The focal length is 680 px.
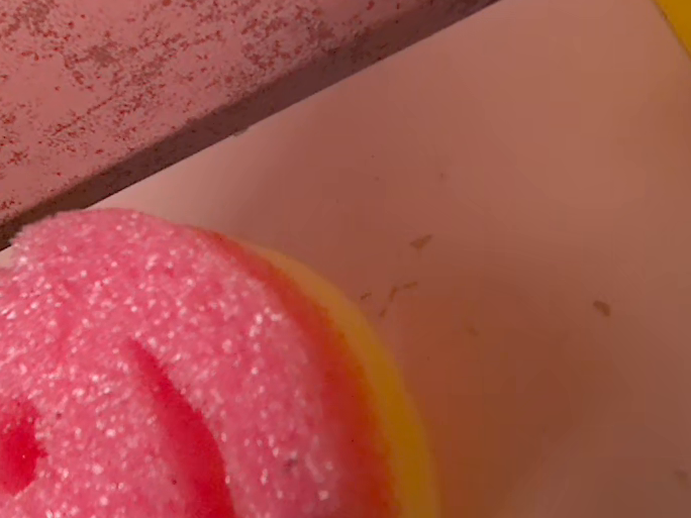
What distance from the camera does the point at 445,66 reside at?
0.665 feet

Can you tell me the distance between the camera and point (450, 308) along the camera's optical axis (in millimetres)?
159

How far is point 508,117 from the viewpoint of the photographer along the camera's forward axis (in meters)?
0.180

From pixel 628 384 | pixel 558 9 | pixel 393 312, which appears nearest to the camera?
pixel 628 384

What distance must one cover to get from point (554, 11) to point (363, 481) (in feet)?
0.476

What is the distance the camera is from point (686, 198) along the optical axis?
0.477ft

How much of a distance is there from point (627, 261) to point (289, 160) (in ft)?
0.352

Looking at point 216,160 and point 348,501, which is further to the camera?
point 216,160

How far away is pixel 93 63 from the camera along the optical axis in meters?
0.316

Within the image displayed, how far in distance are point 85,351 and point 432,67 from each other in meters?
0.134

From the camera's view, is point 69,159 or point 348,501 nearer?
point 348,501

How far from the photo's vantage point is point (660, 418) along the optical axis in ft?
0.417

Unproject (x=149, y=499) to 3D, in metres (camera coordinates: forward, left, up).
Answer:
(0.103, 0.029, -0.033)

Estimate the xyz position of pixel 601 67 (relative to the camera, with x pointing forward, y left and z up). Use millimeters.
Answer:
(173, -64, 46)

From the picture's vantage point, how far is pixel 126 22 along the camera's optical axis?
0.302 metres

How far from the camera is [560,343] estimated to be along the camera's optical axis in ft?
0.468

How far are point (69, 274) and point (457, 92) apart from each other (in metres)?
0.120

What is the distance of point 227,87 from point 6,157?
0.424 ft

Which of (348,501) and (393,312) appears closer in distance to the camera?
(348,501)

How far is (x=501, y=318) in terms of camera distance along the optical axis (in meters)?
0.152

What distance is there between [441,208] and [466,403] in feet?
0.163

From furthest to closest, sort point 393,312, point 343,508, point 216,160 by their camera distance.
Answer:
point 216,160 > point 393,312 > point 343,508

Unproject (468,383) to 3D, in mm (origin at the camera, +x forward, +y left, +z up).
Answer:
(148, -25, -24)
